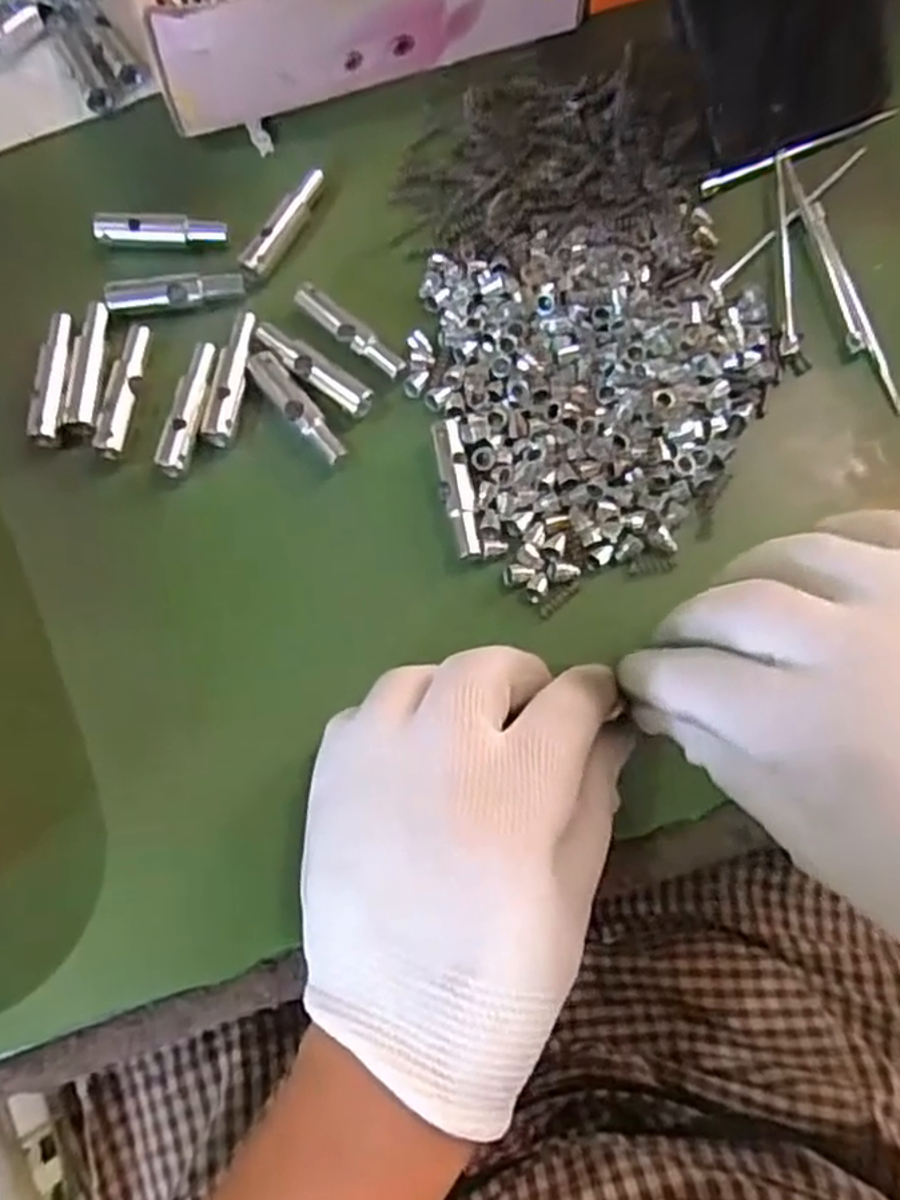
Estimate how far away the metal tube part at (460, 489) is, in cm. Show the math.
Edges: (441, 419), (473, 560)
Physical size ≈ 5.1 cm
Size in pixels = √((473 - 441)² + (560 - 419)²) = 145 px
Focal length ≈ 850 px
Distance from the camera = focal length · physical size / size in pixels = 850 · 5.1 / 145 = 29.9 cm
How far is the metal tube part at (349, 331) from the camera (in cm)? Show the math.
Edges: (296, 289), (403, 372)
Physical size ≈ 5.0 cm
Size in pixels = √((403 - 296)² + (372 - 289)²) = 135 px
Distance from the camera = focal length · physical size / size in pixels = 850 · 5.0 / 135 = 31.5 cm
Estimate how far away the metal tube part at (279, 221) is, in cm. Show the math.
Edges: (324, 174), (247, 275)
Physical size ≈ 5.0 cm
Size in pixels = √((324 - 247)² + (275 - 174)²) = 127 px
Distance from the camera = focal length · physical size / size in pixels = 850 · 5.0 / 127 = 33.5 cm
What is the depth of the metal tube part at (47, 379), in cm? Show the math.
Edges: (59, 313), (42, 445)
Physical size ≈ 4.9 cm
Size in pixels = √((59 - 42)² + (445 - 313)²) = 133 px
Distance from the camera = focal length · physical size / size in pixels = 850 · 4.9 / 133 = 31.3 cm
